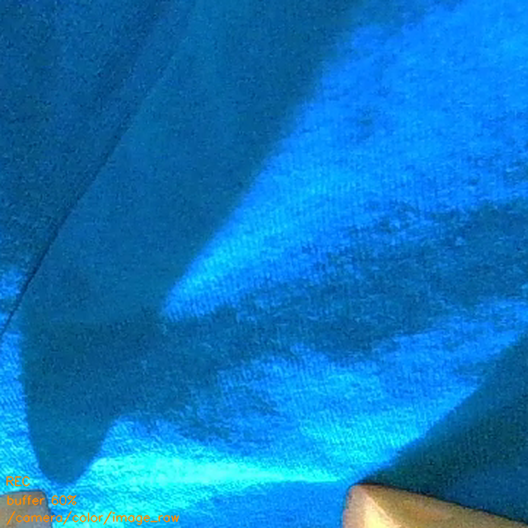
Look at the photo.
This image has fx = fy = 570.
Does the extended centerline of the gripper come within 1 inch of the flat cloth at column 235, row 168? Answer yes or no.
No.
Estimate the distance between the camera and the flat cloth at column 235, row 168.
2.8 inches.
